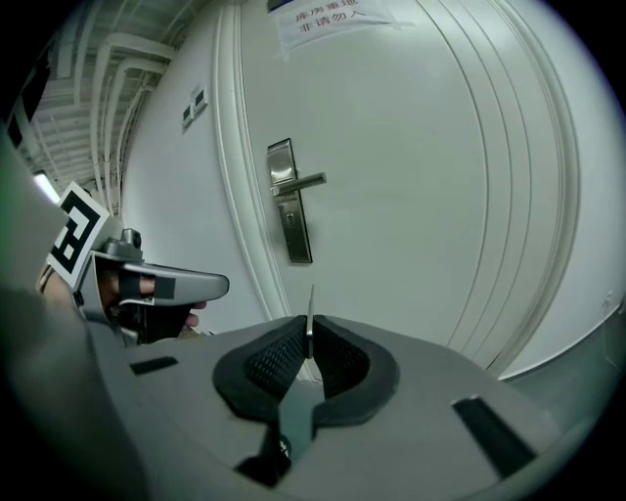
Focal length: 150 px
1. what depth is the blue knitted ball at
Not in view
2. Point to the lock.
(290, 201)
